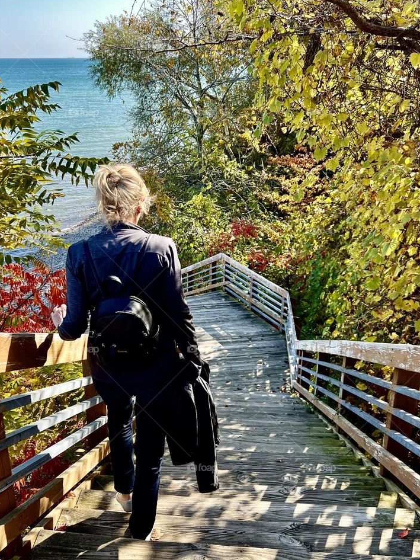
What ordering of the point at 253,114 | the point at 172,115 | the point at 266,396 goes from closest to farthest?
the point at 266,396, the point at 253,114, the point at 172,115

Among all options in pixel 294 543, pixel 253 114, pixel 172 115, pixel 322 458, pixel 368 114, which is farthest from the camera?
pixel 172 115

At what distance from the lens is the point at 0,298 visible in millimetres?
5421

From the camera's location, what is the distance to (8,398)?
201cm

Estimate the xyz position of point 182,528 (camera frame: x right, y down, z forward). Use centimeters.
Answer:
(-15, 142, 259)

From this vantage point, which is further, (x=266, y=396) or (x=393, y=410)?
(x=266, y=396)

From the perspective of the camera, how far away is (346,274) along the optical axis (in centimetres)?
693

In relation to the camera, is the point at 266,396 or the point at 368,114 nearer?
the point at 368,114

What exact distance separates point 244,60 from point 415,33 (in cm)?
1177

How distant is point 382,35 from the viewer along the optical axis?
129 inches

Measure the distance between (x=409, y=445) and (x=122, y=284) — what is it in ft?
6.34

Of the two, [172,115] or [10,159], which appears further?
[172,115]

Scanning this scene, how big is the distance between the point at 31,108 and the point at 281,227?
1153 centimetres

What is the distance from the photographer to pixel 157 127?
775 inches

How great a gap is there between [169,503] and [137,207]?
190 centimetres

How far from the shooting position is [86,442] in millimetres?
3384

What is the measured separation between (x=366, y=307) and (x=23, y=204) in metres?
4.07

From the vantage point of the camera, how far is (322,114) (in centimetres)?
370

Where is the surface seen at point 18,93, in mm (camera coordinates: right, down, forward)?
(-1314, -1270, 3269)

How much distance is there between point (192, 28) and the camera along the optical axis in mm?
15042

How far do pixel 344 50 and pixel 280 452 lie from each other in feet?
11.4

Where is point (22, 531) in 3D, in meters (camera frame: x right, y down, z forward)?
(-0.85, 1.13, 2.01)

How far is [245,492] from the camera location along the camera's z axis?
10.7 feet
